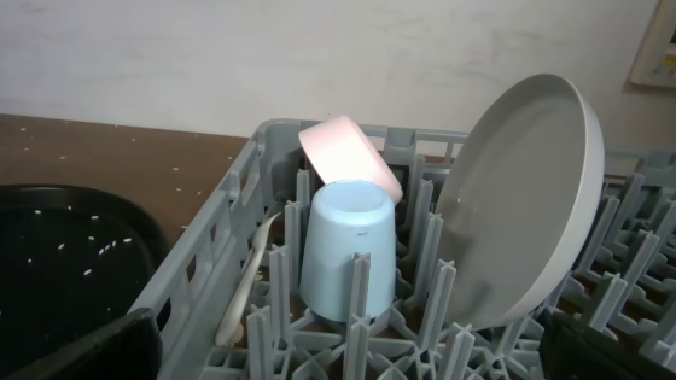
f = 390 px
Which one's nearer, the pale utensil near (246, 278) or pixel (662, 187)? The pale utensil near (246, 278).
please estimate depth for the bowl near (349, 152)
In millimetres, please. 334 millimetres.
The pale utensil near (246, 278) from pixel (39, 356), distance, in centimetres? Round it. 15 centimetres.
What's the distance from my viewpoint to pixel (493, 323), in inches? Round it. 9 inches.
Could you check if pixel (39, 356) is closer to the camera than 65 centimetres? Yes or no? Yes.
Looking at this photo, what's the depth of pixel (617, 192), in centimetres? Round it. 44 centimetres.
